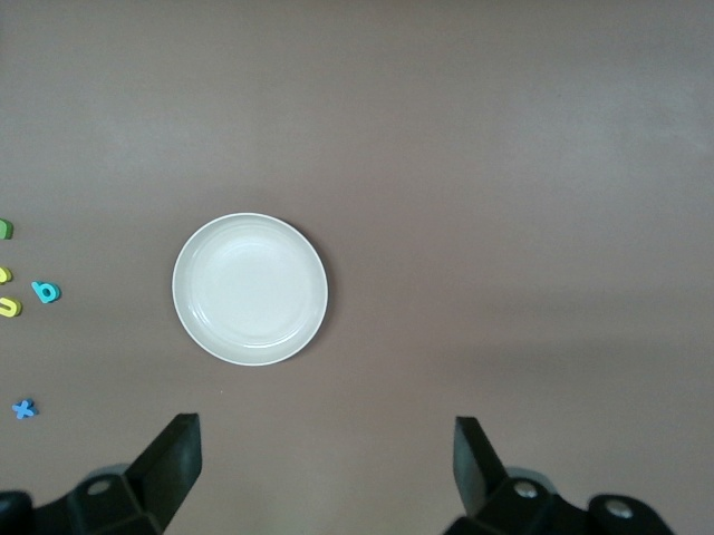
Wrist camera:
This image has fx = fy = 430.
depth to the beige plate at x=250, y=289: 565 millimeters.
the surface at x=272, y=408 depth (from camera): 598 millimeters.
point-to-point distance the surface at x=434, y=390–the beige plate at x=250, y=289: 283 millimeters.
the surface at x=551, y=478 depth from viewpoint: 605 millimeters.
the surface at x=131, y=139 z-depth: 544 millimeters.
